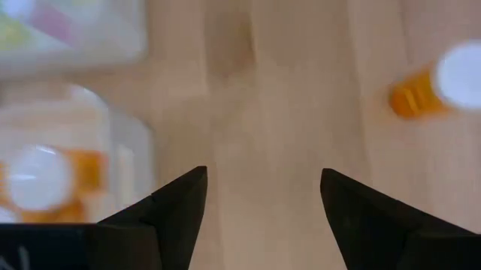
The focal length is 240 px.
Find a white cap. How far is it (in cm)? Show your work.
Pixel: (39, 173)
Edge pixels: (6, 178), (71, 178)
Apparent span = 71 - 6 = 65 px
Physical span ≈ 4.5 cm
Distance = focal length × physical span / apparent span = 240 × 4.5 / 65 = 16.6 cm
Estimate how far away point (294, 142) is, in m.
0.22
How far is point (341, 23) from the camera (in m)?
0.23
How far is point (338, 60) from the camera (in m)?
0.23
